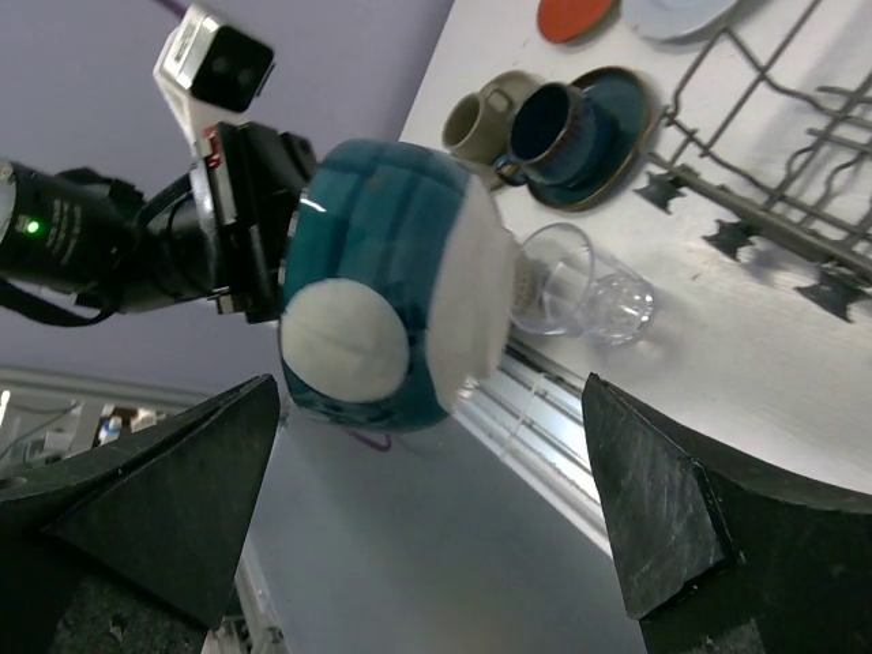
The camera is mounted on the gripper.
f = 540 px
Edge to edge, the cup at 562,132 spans 90 mm.
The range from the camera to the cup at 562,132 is 442 mm.
